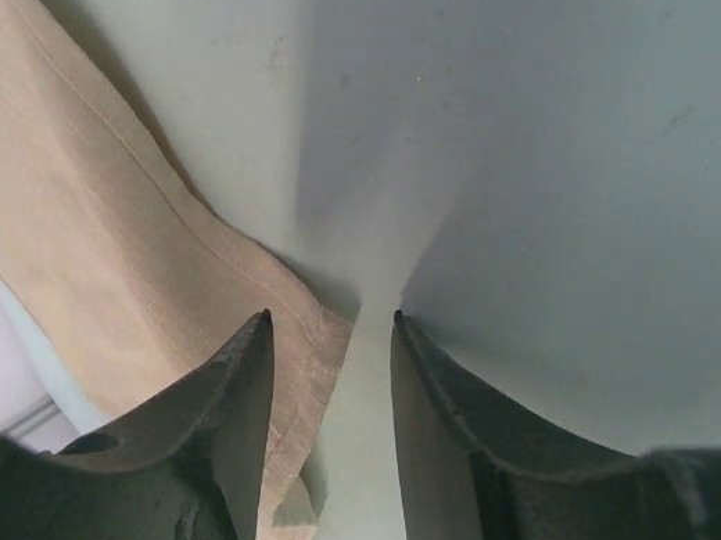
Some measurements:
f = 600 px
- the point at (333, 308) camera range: 16.7 cm.
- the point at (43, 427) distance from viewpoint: 100.7 cm.
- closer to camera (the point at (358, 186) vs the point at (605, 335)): The point at (605, 335).
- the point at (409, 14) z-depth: 9.9 cm.
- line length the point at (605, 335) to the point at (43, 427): 110.6 cm.
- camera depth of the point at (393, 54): 10.6 cm.
